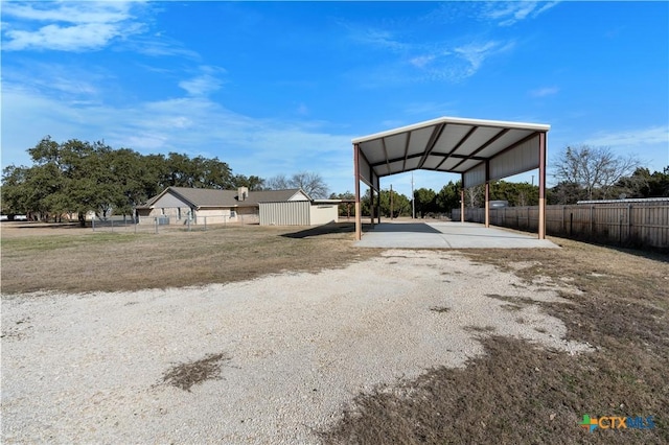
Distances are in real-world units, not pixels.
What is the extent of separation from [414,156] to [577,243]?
1009 centimetres

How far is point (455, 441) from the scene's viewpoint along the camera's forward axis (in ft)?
7.09

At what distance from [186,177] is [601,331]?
5329 centimetres

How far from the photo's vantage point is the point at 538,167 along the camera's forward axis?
13.2 m

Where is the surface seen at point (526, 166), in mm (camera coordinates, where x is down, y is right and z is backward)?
(-2415, 8284, -15102)

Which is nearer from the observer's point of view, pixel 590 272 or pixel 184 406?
pixel 184 406

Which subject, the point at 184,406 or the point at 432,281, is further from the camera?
the point at 432,281

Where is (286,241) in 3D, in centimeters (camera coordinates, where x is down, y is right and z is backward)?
(84, -205, -1510)

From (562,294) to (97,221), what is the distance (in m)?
48.5

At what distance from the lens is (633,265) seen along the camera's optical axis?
311 inches

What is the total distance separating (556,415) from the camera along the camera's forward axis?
239 centimetres

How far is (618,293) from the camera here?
18.1 ft

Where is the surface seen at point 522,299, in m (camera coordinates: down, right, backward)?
(1.17, 2.85, -5.31)

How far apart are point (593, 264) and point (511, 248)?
3232mm

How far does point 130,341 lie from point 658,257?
12.0 meters

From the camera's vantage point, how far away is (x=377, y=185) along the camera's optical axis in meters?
27.5

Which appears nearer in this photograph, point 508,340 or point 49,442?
point 49,442

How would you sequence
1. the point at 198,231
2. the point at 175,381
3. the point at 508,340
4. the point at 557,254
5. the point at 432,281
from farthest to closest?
the point at 198,231, the point at 557,254, the point at 432,281, the point at 508,340, the point at 175,381

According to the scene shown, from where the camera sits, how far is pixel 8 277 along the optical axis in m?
7.90

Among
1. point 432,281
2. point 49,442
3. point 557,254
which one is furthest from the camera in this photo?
point 557,254

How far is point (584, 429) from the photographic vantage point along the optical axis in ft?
7.38

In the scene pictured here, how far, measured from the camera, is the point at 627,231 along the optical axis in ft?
39.3

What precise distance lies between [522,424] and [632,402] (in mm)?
939
